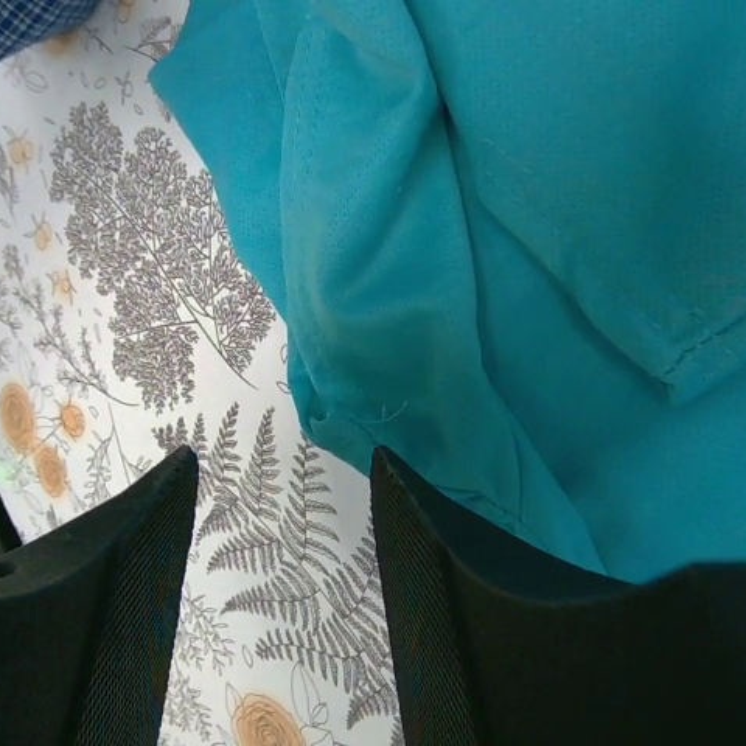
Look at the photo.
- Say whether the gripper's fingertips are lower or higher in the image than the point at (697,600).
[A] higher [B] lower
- [A] higher
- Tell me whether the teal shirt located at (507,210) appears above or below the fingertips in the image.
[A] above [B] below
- [A] above
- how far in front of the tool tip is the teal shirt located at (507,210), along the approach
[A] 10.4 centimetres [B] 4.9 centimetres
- [B] 4.9 centimetres
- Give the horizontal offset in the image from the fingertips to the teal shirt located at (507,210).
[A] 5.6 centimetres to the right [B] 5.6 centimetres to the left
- [A] 5.6 centimetres to the right
